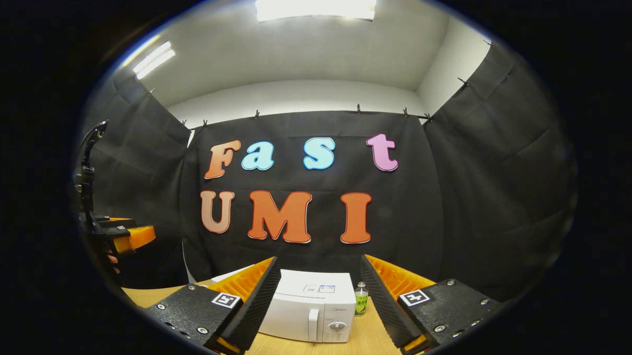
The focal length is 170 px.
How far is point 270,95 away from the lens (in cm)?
183.9

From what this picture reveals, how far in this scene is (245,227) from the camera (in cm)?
82.0

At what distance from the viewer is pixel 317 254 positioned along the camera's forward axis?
2.489ft

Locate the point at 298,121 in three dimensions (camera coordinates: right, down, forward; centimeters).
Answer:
(-12.1, -44.4, 109.7)

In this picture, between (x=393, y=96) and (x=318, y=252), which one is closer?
(x=318, y=252)

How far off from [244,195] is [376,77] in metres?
2.310

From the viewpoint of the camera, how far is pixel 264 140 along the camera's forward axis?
104.5 centimetres

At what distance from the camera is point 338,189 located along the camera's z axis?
0.871m

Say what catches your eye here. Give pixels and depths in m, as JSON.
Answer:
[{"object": "closed oven", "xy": [309, 307], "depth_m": 0.289}]

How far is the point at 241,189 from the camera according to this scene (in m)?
0.902

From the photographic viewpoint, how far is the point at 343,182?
88.2 cm

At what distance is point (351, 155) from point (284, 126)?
522 millimetres

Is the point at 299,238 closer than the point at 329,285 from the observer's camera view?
No

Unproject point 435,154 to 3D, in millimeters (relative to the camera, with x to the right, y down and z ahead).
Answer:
(808, -187, 900)

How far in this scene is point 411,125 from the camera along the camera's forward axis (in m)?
1.013

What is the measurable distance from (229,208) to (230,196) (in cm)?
8.5

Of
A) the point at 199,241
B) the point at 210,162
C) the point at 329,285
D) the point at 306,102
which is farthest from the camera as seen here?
the point at 306,102

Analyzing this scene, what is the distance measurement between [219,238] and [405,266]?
42.53 inches
